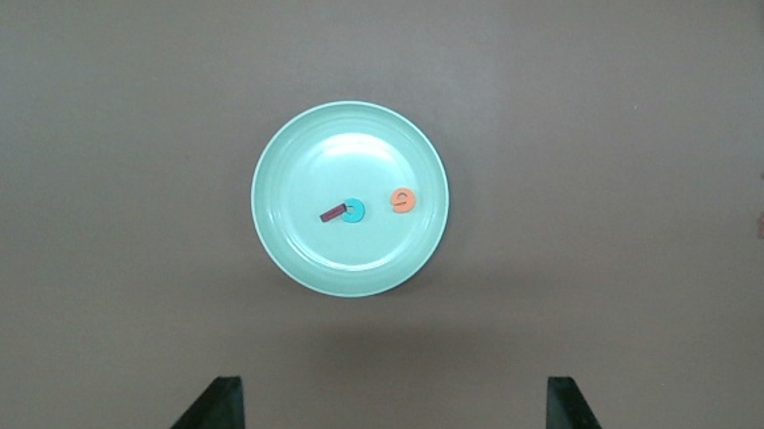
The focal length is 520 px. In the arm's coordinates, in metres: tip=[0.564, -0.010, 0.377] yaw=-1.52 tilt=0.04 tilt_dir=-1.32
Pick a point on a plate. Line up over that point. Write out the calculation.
Plate: pixel (347, 161)
Spot straight below the gripper: (407, 223)
Offset right in the picture ≈ -0.061 m
Offset up in the picture ≈ 0.066 m
Picture right, in the arm's axes = (cos(yaw), sin(yaw)) = (cos(-1.52), sin(-1.52)) = (0.051, -0.999)
Picture up, in the arm's axes = (-sin(yaw), cos(yaw)) = (0.999, 0.051)
Move = offset right × picture right + offset up × picture up = -0.061 × (0.051, -0.999) + 0.066 × (0.999, 0.051) = (0.063, 0.064) m
Goal = tip + move = (0.564, -0.010) + (0.063, 0.064) = (0.627, 0.054) m
Distance to move = √(0.063² + 0.064²) = 0.090 m
Lined up before moving (within 0.02 m)? 0.090 ≥ 0.02, so no
